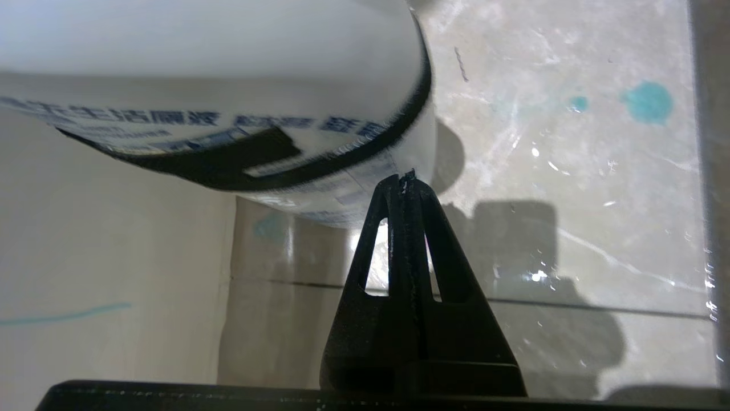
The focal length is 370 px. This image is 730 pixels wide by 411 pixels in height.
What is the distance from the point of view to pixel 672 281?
22.7 centimetres

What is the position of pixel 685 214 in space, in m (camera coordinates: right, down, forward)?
(0.201, 0.005, 0.230)

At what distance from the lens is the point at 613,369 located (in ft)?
0.740

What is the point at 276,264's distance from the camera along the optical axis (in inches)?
10.84

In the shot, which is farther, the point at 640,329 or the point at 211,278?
the point at 211,278

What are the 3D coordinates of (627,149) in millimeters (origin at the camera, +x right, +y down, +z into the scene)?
(172, -38, 242)

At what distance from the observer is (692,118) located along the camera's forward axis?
238 millimetres

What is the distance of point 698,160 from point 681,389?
14.2cm

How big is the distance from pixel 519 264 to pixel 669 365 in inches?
4.05

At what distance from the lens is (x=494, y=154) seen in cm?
25.7

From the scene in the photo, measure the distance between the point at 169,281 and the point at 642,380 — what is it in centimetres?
30.0

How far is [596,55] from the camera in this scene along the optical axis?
25.5 centimetres

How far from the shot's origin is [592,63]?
0.254 m

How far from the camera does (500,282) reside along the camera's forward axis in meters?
0.245

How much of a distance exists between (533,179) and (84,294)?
0.270 meters

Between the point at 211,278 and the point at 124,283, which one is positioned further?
the point at 211,278
